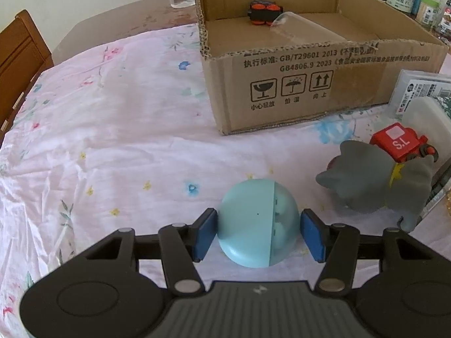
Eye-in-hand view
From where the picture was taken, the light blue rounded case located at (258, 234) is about 13.0 cm away.
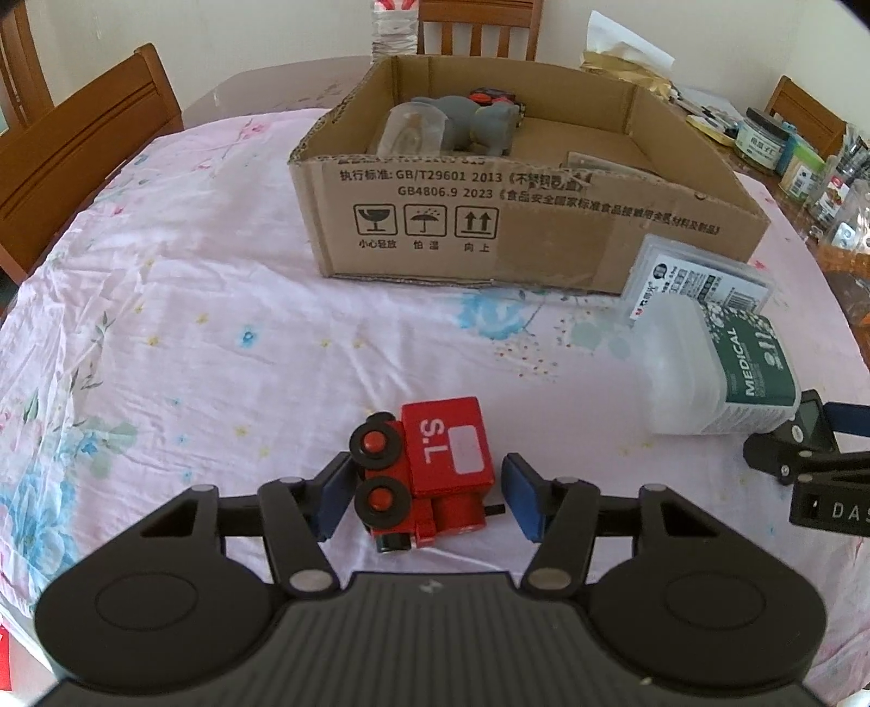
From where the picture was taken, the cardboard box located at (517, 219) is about 17.6 cm away.
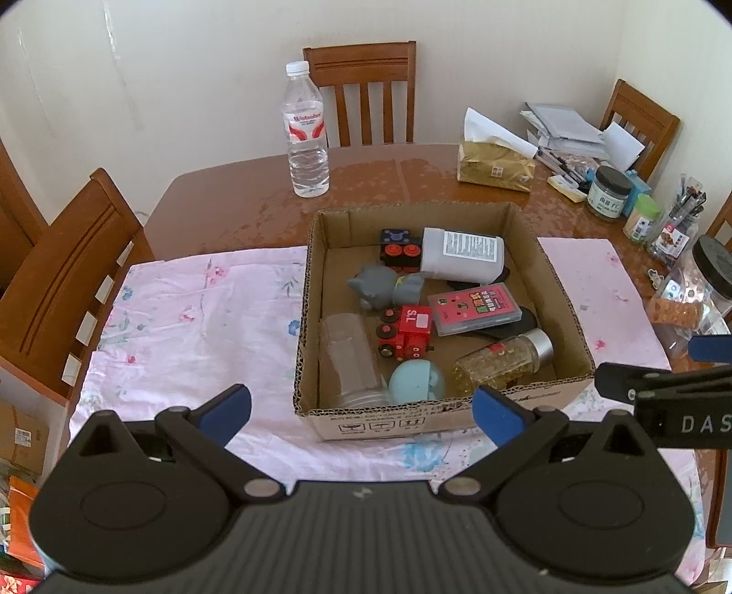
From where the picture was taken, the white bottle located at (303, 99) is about 40.6 cm away.
